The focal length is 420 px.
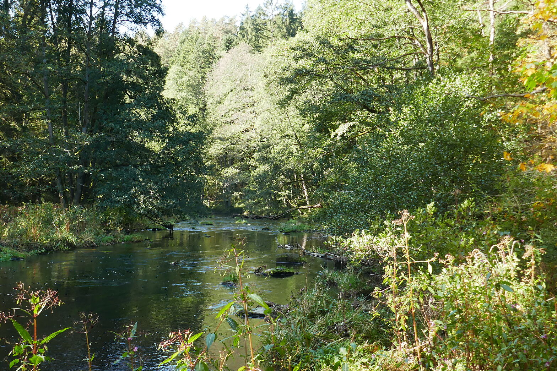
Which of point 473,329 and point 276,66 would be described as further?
point 276,66

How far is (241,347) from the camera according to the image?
22.1 feet

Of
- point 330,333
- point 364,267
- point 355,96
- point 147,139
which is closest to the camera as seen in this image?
point 330,333

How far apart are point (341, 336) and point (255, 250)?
11100 millimetres

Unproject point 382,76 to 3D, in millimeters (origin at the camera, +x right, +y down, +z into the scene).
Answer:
(4237, -4494, 18386)

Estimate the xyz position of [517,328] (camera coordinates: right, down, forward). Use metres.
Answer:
(1.86, 1.14, 3.47)

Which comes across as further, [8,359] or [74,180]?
[74,180]

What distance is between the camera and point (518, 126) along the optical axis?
9751 mm

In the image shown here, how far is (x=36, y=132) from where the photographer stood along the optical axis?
24595 millimetres

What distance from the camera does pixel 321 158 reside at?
1997cm

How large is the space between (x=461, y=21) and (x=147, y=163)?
15542 millimetres

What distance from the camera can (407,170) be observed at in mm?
9649

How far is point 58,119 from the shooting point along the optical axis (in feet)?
71.9

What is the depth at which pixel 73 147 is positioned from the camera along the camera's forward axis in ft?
65.3

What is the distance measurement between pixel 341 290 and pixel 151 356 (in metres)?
4.88

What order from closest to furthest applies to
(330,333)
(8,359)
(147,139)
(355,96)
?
(8,359) < (330,333) < (355,96) < (147,139)

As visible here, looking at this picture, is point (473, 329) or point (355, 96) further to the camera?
point (355, 96)

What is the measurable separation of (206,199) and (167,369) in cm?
4137

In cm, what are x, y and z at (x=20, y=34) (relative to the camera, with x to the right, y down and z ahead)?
(-1269, -743, 1957)

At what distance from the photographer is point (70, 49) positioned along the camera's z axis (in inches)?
869

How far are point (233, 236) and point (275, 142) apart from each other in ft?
38.5

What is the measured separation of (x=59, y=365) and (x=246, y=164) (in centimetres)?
3497

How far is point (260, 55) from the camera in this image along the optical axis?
141ft
